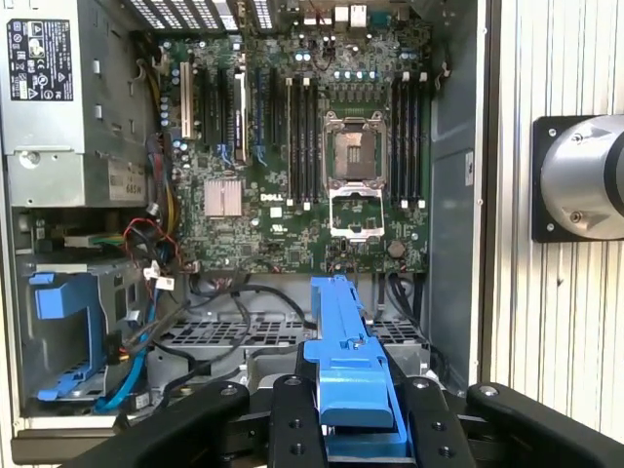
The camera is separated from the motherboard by 0.462m.
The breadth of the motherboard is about 0.311m.
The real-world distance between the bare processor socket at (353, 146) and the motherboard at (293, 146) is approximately 0.071m.
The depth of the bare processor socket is 0.463m.
